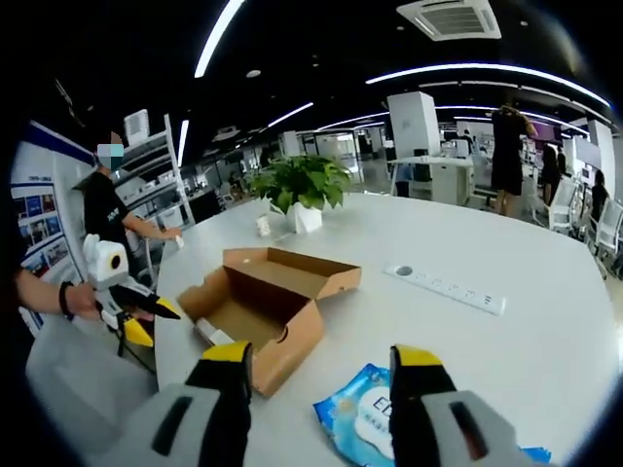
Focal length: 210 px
need distance pixel (x=208, y=249) to pixel (x=440, y=92)
Use cm. Leave out the unit.
634.6

From the camera's point of view, is pixel (x=440, y=92) or pixel (x=160, y=185) farther away?
pixel (x=440, y=92)

Check which of pixel (x=376, y=327) and pixel (x=208, y=249) is farther from the camera.
pixel (x=208, y=249)

Which is nearer to us in this shot, pixel (x=311, y=322) or pixel (x=395, y=292)?
pixel (x=311, y=322)

Determine the distance from pixel (x=395, y=292) to pixel (x=376, y=327). Use cm. Leave out the unit.
10.2

How far off is pixel (x=381, y=106) from whoever took this picture in cm? Leave out the unit.
473.5

Work out how far pixel (x=160, y=185) is from pixel (x=311, y=322). Use cm. Leave out the unit.
222.9

